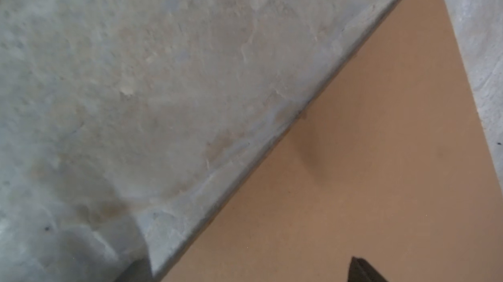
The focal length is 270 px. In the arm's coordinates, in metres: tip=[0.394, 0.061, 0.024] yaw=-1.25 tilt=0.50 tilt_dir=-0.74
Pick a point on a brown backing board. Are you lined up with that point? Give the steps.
Brown backing board: at (374, 183)
Spot straight below the gripper: (233, 244)
Offset right in the picture ≈ 0.075 m
Offset up in the picture ≈ 0.009 m
Picture right, in the arm's axes = (cos(yaw), sin(yaw)) = (cos(-1.25), sin(-1.25)) = (0.315, -0.949)
Picture up, in the arm's axes = (-sin(yaw), cos(yaw)) = (0.949, 0.315)
Move = offset right × picture right + offset up × picture up = 0.075 × (0.315, -0.949) + 0.009 × (0.949, 0.315) = (0.032, -0.068) m
Goal = tip + move = (0.394, 0.061) + (0.032, -0.068) = (0.426, -0.007) m
Length of the move = √(0.032² + (-0.068)²) = 0.075 m
Lined up (within 0.02 m)? 0.075 ≥ 0.02, so no
